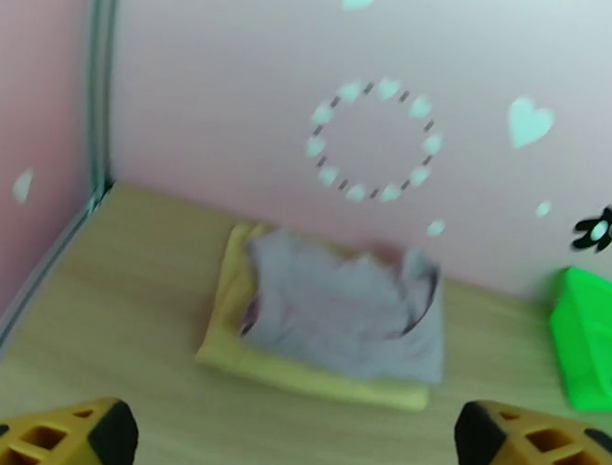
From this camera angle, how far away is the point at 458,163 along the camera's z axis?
0.469m

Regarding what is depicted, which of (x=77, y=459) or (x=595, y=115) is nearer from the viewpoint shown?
(x=77, y=459)

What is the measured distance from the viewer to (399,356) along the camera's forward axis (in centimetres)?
38.1

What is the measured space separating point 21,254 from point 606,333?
101.8 centimetres

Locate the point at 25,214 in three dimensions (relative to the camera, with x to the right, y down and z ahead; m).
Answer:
(-0.342, -0.024, 0.370)

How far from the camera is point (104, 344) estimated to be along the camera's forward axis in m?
0.340

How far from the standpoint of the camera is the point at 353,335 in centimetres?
38.3

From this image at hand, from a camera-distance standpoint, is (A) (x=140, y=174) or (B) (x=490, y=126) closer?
(B) (x=490, y=126)

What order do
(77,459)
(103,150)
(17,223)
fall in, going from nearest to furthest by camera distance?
1. (77,459)
2. (17,223)
3. (103,150)

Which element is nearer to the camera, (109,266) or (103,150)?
(109,266)

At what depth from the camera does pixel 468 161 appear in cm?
46.4

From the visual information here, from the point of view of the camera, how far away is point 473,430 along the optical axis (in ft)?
0.270

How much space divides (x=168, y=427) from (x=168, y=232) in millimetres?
258

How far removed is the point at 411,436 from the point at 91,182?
552mm

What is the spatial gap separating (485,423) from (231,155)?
472 mm

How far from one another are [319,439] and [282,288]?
6.24 inches

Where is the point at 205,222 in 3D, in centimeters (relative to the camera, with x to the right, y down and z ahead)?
(-13.7, -1.4, 51.1)

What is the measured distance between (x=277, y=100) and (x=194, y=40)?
12.9cm

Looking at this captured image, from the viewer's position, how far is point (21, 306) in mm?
371

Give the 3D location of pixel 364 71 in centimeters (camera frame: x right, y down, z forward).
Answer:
(6.9, -18.6, 41.3)

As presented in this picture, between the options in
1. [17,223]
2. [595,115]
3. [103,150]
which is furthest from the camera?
[103,150]

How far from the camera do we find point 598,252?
1.684 feet

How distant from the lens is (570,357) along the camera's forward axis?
455 mm
